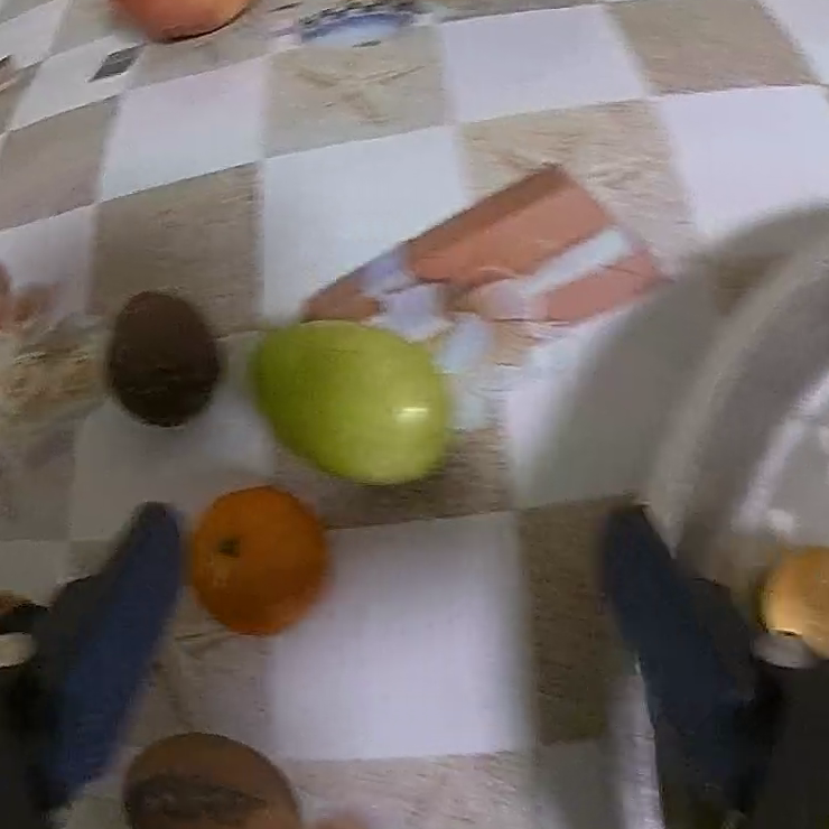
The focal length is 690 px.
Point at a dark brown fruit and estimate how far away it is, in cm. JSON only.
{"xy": [164, 359], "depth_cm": 17.9}
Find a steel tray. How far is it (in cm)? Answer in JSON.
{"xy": [761, 305], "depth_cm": 14.8}
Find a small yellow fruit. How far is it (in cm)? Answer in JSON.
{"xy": [813, 596], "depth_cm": 12.7}
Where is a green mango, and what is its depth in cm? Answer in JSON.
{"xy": [352, 400], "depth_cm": 15.7}
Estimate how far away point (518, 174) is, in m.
0.207
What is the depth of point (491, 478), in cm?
17.6
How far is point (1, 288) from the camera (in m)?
0.237
